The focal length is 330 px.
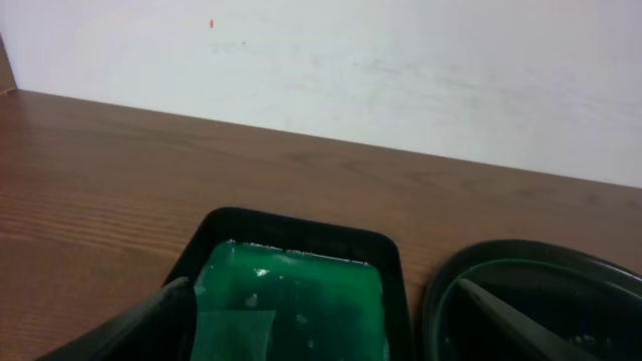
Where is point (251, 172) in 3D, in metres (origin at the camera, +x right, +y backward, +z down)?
(-0.101, -0.464, -0.011)

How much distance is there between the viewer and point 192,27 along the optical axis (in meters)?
0.530

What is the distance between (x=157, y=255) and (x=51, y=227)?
11.3cm

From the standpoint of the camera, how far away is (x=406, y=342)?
25.3 cm

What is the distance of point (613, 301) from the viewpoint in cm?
34.6

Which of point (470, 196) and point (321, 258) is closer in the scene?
point (321, 258)

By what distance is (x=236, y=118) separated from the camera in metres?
0.606

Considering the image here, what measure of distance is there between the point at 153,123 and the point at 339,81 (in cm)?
32.4

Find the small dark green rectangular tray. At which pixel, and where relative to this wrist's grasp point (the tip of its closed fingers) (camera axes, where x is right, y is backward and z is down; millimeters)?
(300,291), offset (-19, -204, 68)

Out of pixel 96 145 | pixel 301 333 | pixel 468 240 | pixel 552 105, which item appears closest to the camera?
pixel 301 333

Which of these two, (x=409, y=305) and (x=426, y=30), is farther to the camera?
(x=426, y=30)

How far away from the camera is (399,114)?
23.33 inches

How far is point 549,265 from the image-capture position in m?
0.376

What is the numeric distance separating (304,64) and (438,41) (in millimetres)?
224

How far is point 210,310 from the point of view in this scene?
267mm

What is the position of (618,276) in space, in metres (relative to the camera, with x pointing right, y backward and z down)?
(0.337, -0.368, 0.109)

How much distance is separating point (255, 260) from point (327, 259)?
73mm

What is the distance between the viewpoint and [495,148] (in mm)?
620
